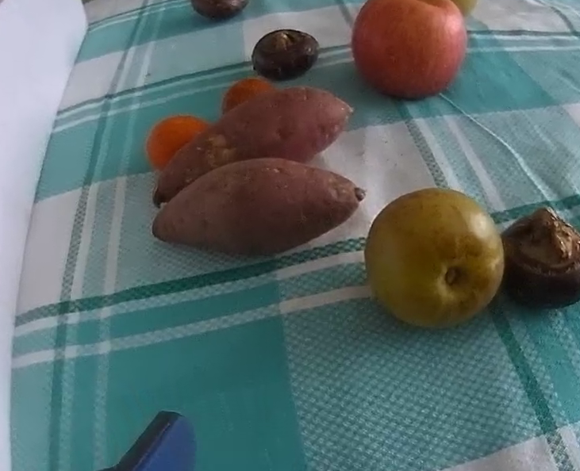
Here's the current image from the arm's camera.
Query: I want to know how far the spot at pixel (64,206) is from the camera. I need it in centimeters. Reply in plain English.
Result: The estimated depth of the spot at pixel (64,206) from the camera is 24.8 centimeters.
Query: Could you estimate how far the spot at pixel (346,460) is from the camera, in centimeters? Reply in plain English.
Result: The camera is separated from the spot at pixel (346,460) by 14.4 centimeters.
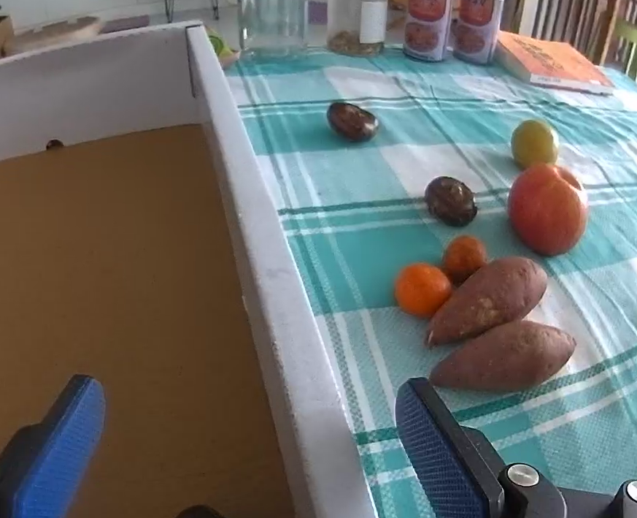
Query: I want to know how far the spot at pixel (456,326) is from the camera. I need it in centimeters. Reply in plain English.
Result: The estimated depth of the spot at pixel (456,326) from the camera is 23.9 centimeters.
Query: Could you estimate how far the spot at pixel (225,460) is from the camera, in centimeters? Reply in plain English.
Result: The camera is separated from the spot at pixel (225,460) by 18.8 centimeters.
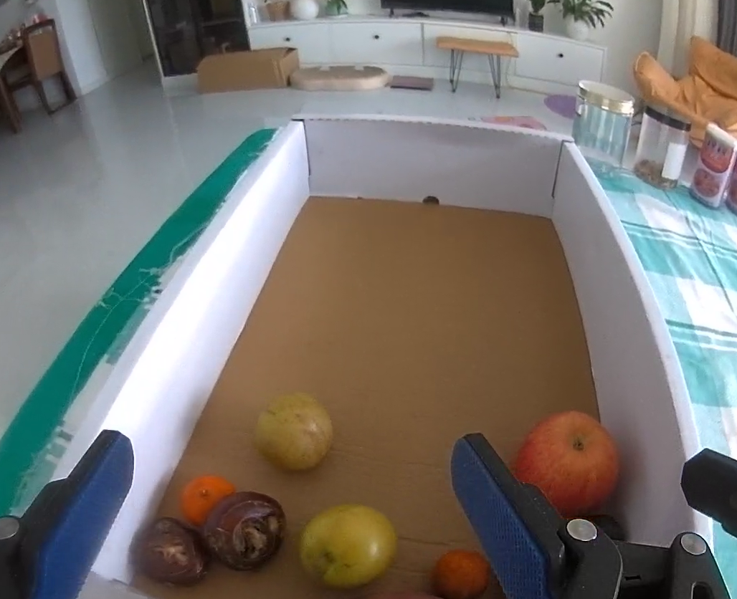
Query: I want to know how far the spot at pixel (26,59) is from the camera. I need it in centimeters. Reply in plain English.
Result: The estimated depth of the spot at pixel (26,59) from the camera is 246.2 centimeters.
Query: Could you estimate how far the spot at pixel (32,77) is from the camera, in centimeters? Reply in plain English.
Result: The camera is separated from the spot at pixel (32,77) by 259.0 centimeters.
